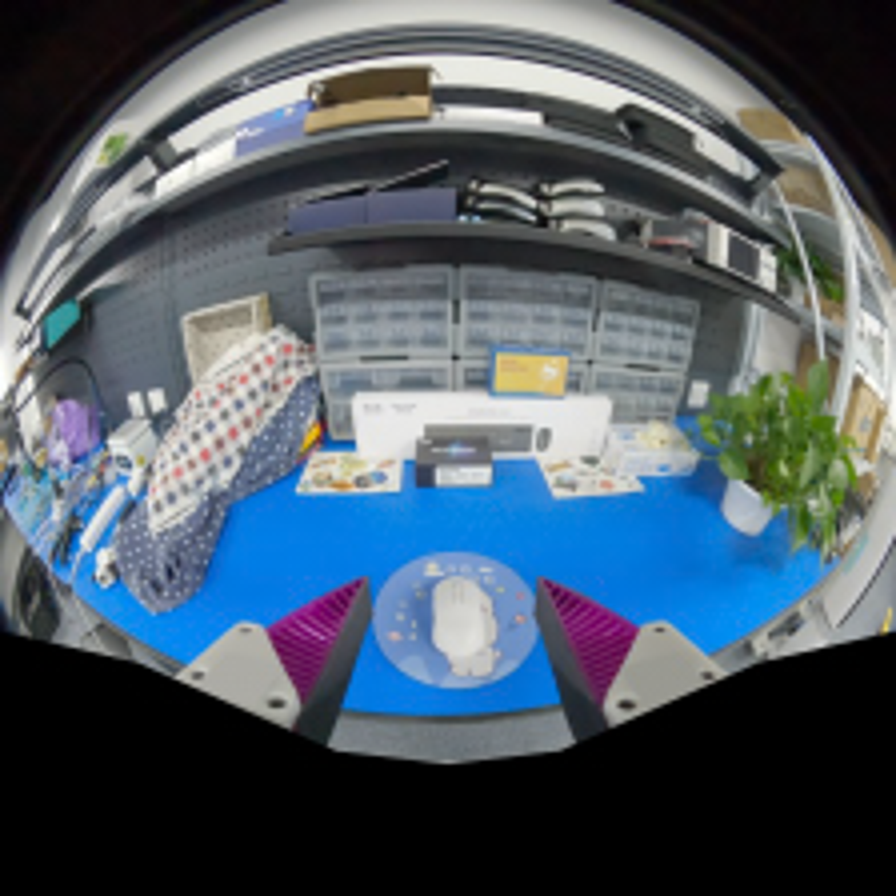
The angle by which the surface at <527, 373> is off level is 89 degrees.
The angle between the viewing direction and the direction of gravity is 58 degrees.
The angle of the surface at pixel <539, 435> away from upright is 2 degrees.
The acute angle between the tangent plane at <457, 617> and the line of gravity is 72 degrees.
